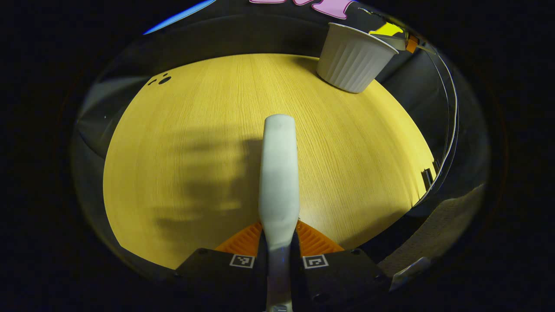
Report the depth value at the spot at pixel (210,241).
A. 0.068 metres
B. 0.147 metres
B

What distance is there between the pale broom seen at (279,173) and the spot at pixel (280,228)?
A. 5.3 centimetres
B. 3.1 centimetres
A

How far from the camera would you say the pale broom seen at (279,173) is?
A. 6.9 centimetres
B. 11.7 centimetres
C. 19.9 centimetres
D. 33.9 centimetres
B

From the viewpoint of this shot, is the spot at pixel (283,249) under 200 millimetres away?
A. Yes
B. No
A

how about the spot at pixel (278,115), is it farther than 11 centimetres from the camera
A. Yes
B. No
A

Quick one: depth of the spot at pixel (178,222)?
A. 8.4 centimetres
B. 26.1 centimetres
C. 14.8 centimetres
C

